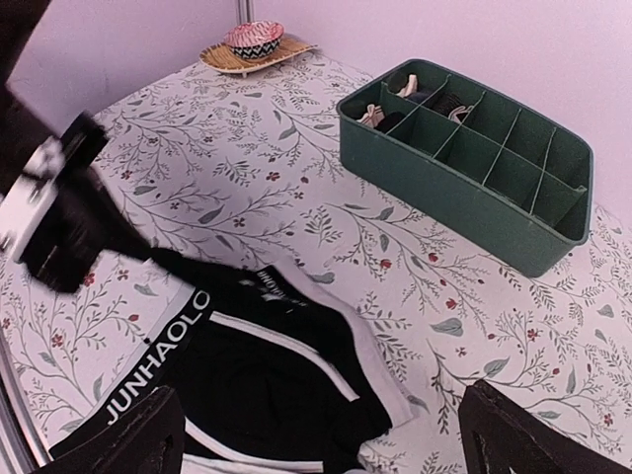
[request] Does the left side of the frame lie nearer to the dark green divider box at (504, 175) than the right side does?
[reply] no
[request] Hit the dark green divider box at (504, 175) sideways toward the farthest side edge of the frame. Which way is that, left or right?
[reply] left
